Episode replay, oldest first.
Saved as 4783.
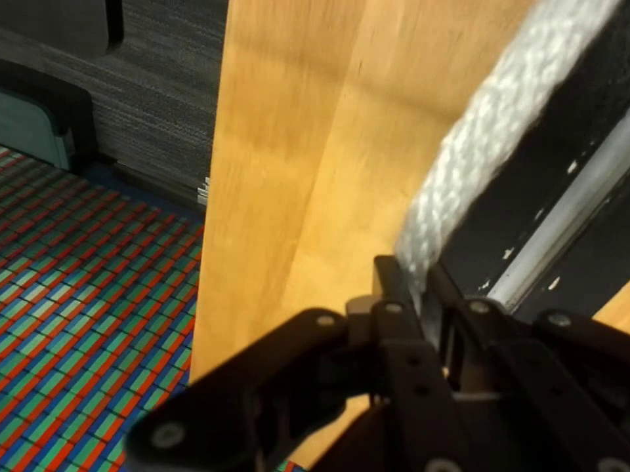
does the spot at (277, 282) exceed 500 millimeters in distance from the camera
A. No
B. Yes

A.

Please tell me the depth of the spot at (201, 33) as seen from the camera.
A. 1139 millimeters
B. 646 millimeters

A.

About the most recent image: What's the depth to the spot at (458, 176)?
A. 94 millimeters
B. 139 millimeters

B.

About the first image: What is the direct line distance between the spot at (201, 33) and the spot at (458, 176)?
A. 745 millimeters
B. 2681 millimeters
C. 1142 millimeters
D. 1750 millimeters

C.

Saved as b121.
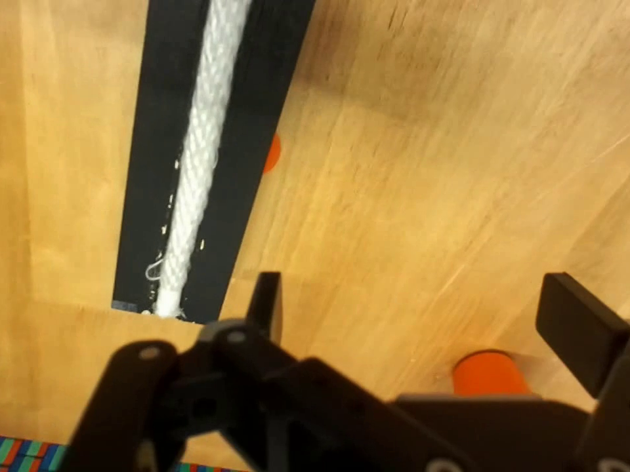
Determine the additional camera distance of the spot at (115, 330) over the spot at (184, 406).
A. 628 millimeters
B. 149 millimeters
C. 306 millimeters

C.

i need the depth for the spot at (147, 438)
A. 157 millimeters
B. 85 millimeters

B.

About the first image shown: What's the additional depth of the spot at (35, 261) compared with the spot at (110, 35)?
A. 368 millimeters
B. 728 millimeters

B.

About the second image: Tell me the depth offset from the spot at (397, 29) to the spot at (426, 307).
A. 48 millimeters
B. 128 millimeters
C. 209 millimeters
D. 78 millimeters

B.

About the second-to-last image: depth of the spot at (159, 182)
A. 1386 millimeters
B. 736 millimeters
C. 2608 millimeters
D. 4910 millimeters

A.

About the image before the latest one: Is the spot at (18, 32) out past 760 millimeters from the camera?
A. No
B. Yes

A.

